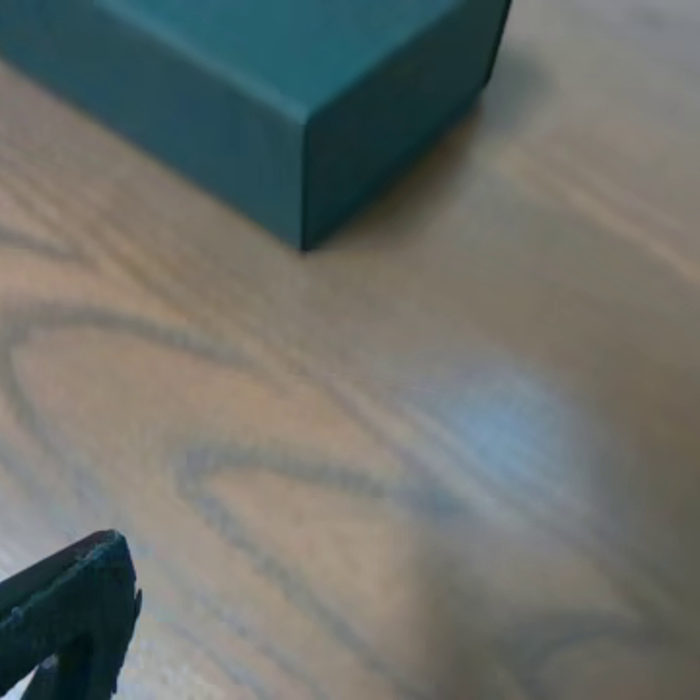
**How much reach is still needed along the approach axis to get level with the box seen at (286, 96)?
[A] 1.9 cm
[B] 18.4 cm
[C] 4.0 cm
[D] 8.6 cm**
B

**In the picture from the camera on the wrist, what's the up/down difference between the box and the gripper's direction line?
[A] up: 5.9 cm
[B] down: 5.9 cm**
A

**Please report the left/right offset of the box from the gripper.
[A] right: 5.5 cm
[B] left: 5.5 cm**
B

